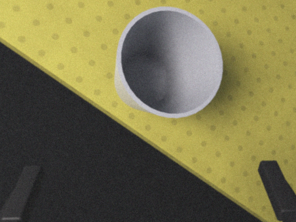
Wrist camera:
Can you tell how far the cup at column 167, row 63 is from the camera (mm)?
Around 286 mm

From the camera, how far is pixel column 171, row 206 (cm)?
Around 126.9 cm

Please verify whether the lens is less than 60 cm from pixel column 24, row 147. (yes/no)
No

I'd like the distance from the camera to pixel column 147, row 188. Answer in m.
Around 1.247 m

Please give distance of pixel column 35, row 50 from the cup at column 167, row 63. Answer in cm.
Around 12.4 cm

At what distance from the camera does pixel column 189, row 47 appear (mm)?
Around 246 mm

